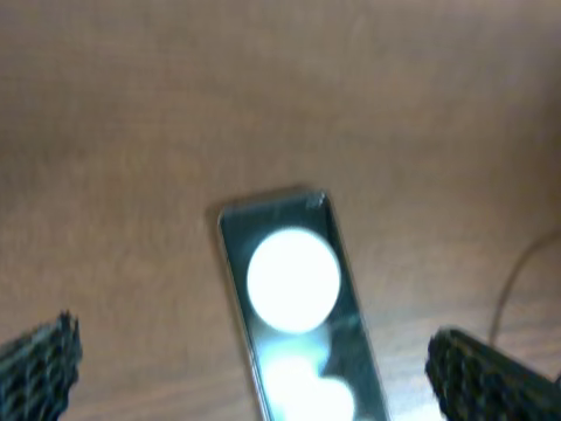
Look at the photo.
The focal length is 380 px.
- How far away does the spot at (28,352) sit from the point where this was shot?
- It's roughly 7.3 cm from the lens.
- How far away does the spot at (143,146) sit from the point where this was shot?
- It's roughly 20.6 cm from the lens.
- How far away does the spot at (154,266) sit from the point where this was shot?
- It's roughly 19.7 cm from the lens.
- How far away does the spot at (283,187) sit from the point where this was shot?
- It's roughly 23.0 cm from the lens.
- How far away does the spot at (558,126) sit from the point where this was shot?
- It's roughly 32.6 cm from the lens.
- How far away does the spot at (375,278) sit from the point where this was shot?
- It's roughly 24.0 cm from the lens.
